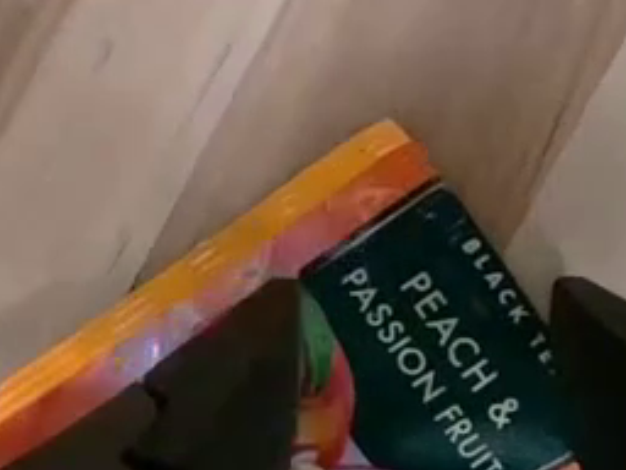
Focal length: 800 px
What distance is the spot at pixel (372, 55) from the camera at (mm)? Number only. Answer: 95
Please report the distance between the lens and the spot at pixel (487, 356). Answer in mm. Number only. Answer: 99
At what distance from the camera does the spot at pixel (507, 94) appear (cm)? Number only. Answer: 9
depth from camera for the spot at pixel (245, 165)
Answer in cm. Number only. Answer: 10
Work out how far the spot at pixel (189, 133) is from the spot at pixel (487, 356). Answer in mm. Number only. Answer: 46
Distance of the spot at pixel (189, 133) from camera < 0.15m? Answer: Yes.
